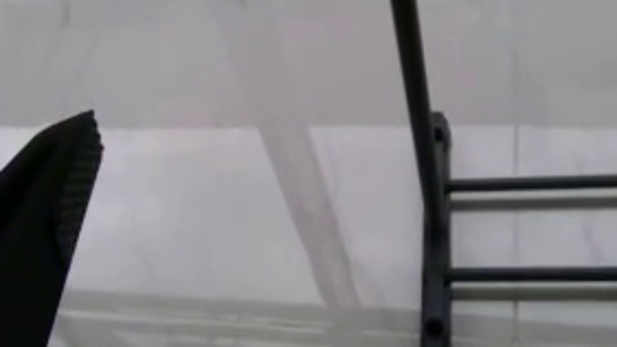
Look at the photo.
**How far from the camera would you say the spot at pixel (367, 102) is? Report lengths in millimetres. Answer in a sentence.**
The distance between the lens and the spot at pixel (367, 102) is 1237 mm.

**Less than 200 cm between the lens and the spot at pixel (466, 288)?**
Yes

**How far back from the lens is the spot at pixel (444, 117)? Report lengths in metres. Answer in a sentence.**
Seen from the camera, the spot at pixel (444, 117) lies at a depth of 1.141 m.

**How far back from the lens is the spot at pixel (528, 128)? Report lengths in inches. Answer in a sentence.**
The spot at pixel (528, 128) lies at roughly 45.3 in from the camera.

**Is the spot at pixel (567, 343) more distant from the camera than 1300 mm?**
No

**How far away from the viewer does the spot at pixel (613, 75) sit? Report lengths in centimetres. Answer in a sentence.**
Looking through the camera, the spot at pixel (613, 75) is about 118.0 cm away.

